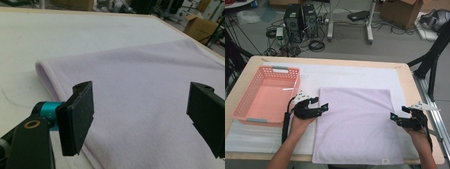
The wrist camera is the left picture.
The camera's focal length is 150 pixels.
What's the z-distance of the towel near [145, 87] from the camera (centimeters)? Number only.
22.2
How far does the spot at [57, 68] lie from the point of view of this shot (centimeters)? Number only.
20.6
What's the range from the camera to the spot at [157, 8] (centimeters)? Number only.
305.3
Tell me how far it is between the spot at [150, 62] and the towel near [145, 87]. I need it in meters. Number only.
0.078
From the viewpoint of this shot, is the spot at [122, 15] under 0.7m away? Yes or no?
yes
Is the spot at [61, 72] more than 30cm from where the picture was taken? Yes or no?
no
